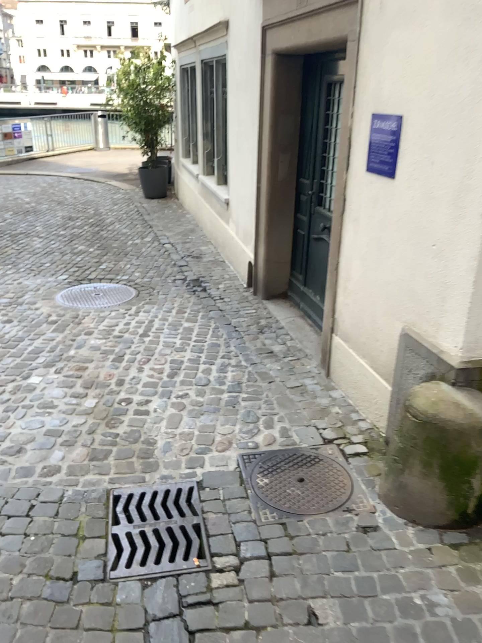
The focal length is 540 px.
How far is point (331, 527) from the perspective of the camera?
2.19 metres

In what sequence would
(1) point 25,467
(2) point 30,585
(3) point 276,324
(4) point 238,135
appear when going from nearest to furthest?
1. (2) point 30,585
2. (1) point 25,467
3. (3) point 276,324
4. (4) point 238,135

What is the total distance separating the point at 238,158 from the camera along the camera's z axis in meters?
4.97

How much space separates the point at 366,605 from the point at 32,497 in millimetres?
1422

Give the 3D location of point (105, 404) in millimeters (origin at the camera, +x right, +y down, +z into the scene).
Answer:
(-774, 517, 3100)

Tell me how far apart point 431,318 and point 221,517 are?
4.01 ft

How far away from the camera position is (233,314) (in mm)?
4531

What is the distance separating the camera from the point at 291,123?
13.8 feet

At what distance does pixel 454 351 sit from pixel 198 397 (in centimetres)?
158

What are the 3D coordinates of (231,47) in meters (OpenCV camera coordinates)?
(-0.08, -2.45, 4.96)

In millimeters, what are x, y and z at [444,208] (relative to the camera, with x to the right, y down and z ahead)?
(815, -422, 2150)

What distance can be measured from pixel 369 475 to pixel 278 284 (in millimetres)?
2486

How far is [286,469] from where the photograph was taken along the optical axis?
258 centimetres

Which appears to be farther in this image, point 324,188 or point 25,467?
point 324,188

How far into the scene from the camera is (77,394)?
3.19 m

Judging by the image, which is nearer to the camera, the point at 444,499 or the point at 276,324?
the point at 444,499

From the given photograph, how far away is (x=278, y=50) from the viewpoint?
3.87m

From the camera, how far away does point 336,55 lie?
143 inches

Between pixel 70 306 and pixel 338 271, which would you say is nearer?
pixel 338 271

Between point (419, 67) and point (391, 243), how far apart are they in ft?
2.49

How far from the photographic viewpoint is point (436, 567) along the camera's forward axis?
196cm

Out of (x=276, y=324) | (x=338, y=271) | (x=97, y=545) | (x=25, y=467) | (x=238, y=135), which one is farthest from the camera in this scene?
(x=238, y=135)

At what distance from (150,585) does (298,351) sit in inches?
85.7
